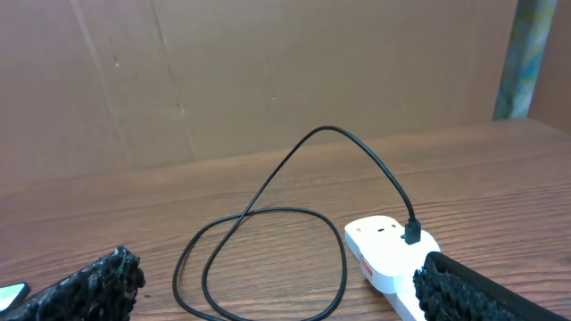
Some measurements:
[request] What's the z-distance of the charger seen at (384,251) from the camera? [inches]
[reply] Depth: 10.6 in.
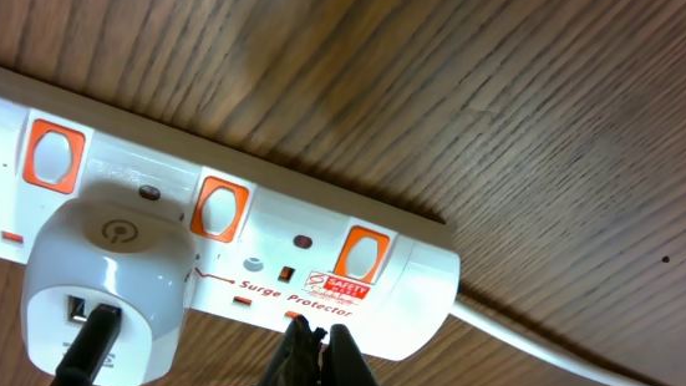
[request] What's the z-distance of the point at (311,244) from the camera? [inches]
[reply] Depth: 5.8 in.
